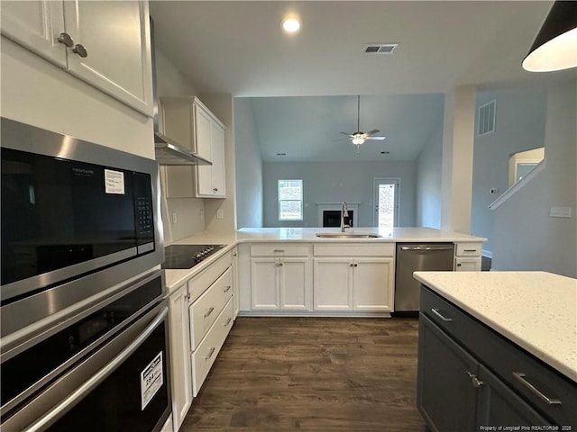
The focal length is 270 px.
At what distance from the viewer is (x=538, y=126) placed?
478cm

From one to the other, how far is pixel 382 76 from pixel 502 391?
295cm

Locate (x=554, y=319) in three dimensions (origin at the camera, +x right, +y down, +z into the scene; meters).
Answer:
(0.92, 0.36, 0.93)

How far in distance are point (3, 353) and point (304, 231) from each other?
3052 mm

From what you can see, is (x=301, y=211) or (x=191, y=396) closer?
(x=191, y=396)

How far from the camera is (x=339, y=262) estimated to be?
2865 millimetres

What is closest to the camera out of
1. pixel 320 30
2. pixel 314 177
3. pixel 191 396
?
pixel 191 396

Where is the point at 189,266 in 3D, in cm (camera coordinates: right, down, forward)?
(-59, 30, 161)

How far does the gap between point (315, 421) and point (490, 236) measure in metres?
6.22

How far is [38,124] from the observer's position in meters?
0.67

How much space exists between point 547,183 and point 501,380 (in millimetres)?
4006

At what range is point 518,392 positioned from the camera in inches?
33.1

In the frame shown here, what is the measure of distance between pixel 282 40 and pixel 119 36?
1.66 metres

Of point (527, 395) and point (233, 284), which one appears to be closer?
point (527, 395)

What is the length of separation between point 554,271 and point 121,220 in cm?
487

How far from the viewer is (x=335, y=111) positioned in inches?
275

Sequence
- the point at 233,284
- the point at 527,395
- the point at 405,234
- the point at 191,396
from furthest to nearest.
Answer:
the point at 405,234, the point at 233,284, the point at 191,396, the point at 527,395

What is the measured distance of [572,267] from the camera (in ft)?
10.8

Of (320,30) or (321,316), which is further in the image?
(321,316)

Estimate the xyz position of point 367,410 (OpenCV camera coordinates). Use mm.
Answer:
(488, 1208, 1665)

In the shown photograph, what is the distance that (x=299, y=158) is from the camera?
9.20m

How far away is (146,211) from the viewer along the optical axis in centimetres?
103

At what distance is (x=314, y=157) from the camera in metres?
9.09
